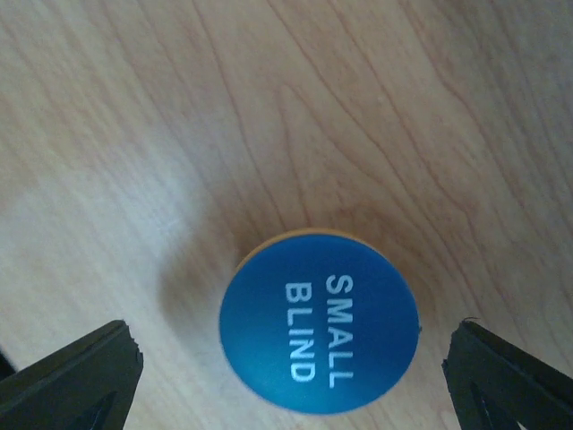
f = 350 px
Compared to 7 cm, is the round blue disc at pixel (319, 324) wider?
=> no
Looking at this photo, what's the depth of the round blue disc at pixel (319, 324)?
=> Somewhere near 8.4 cm.
